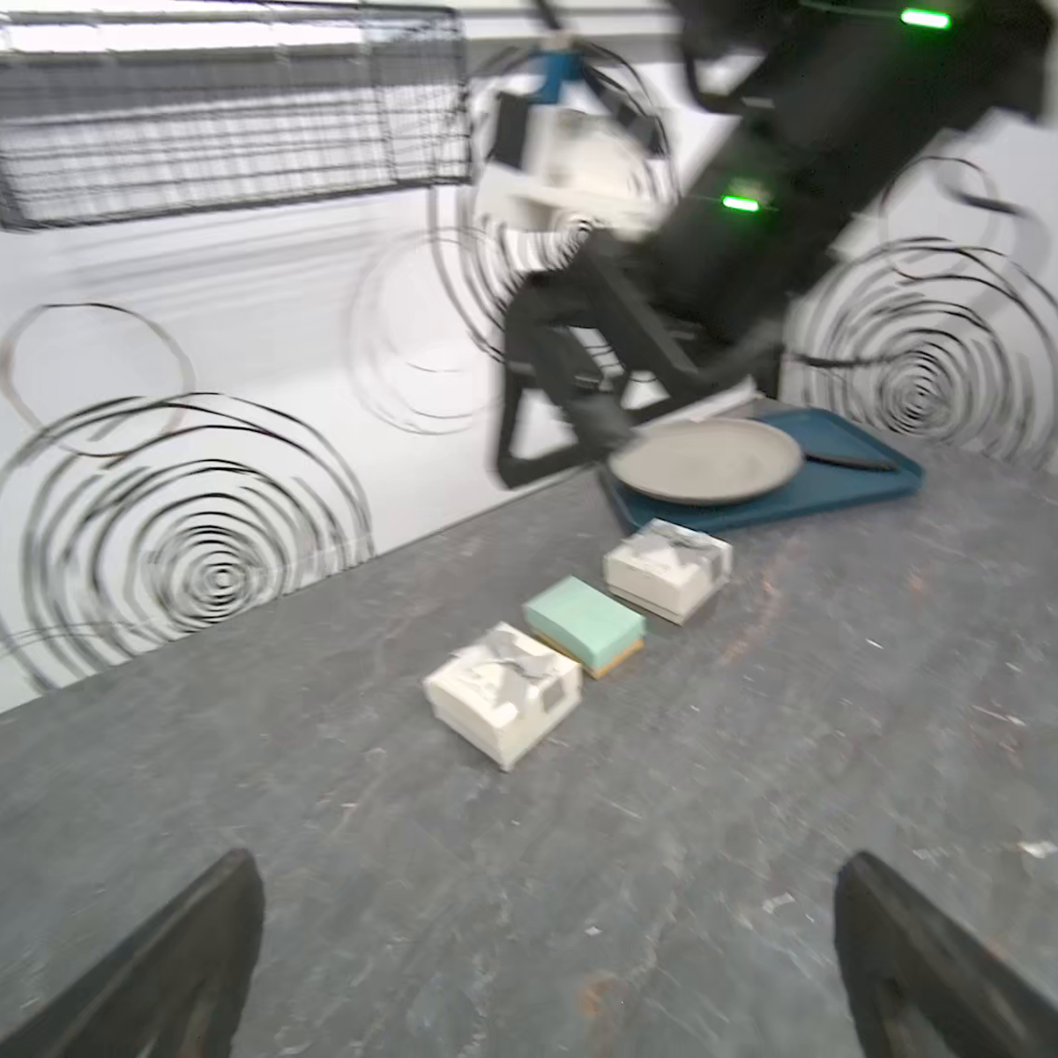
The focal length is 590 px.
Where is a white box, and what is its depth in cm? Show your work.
Pixel: (506, 689)
Edges: (458, 733), (548, 647)
Size in the image = √((548 − 458)² + (733 − 647)²) = 124 px
Real size ≈ 7.8 cm
Distance = focal length × real size ÷ size in the image = 590 × 7.8 ÷ 124 = 37.1 cm
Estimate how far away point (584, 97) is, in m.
0.24
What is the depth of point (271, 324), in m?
0.54
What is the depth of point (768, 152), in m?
0.19
